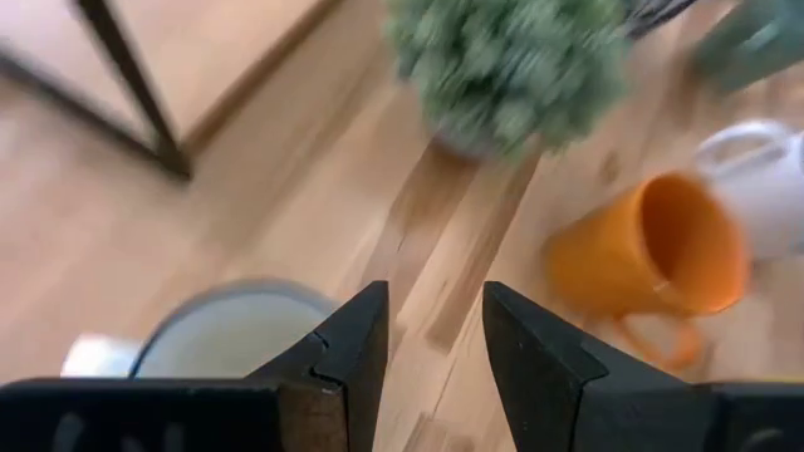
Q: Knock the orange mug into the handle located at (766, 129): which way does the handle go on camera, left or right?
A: right
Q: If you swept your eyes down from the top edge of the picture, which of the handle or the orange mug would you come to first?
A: the handle
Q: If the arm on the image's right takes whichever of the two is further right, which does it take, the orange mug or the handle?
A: the handle
